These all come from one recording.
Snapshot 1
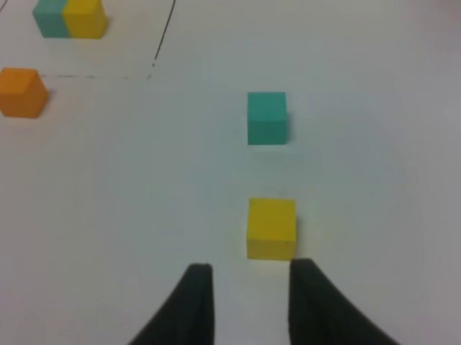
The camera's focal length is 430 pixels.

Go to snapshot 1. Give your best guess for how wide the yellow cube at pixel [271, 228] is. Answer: Approximately 1.5 in.
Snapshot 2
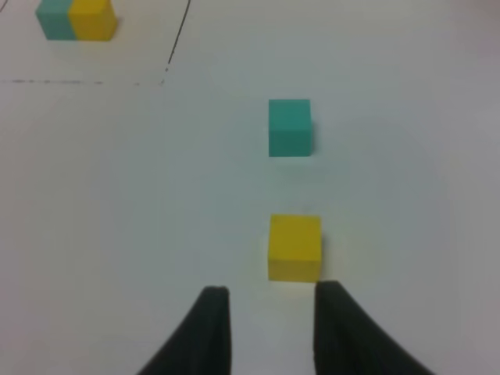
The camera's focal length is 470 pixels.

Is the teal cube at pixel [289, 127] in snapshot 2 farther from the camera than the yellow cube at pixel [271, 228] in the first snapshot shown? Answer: Yes.
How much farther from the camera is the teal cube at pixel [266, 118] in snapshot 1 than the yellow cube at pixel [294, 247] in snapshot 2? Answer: 2.7 in.
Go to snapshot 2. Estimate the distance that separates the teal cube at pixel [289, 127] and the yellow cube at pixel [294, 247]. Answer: Approximately 4.7 in.
